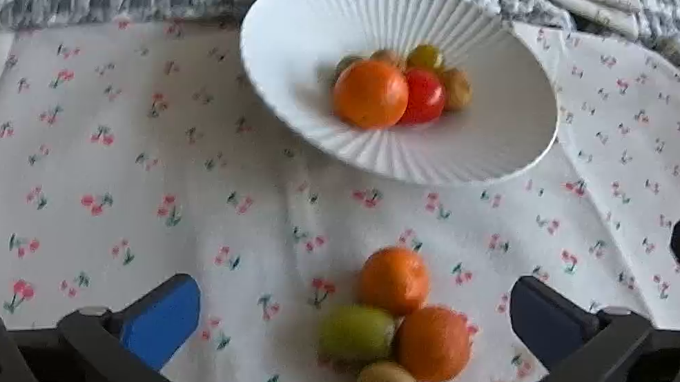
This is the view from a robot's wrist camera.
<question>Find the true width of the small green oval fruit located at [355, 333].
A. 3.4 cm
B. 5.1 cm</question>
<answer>A</answer>
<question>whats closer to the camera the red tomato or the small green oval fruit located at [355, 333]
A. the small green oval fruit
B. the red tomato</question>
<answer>A</answer>
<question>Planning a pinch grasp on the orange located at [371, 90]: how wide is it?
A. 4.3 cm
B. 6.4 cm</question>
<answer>A</answer>
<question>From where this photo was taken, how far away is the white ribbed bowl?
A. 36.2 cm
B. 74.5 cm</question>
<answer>A</answer>
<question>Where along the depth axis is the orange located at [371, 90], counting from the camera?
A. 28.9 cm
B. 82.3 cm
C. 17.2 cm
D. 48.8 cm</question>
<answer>A</answer>
